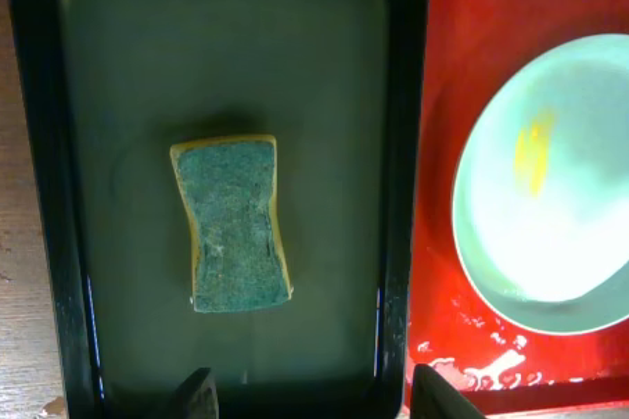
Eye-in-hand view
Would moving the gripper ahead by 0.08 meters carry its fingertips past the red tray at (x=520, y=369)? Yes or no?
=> no
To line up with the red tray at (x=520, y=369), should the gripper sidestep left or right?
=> right
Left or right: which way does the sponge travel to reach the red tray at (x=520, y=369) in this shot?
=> right
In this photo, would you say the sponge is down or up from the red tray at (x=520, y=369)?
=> up
